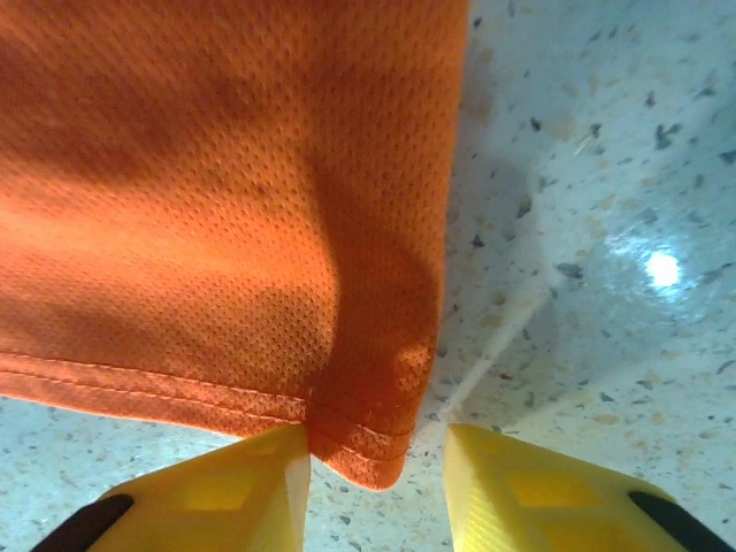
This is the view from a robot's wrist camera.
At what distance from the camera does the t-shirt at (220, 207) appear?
Around 2.8 in.
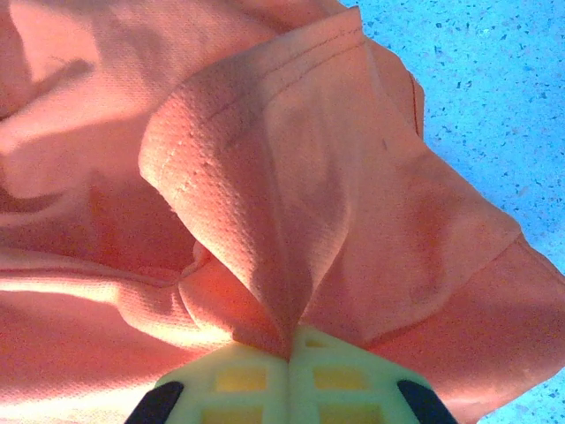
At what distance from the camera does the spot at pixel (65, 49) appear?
Around 7.0 in.
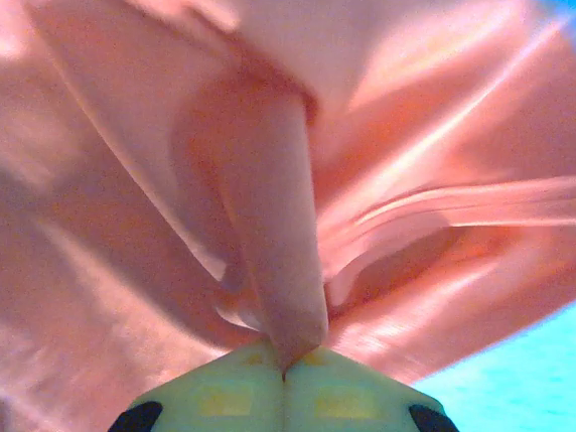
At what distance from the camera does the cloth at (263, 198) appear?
Around 5.7 in.
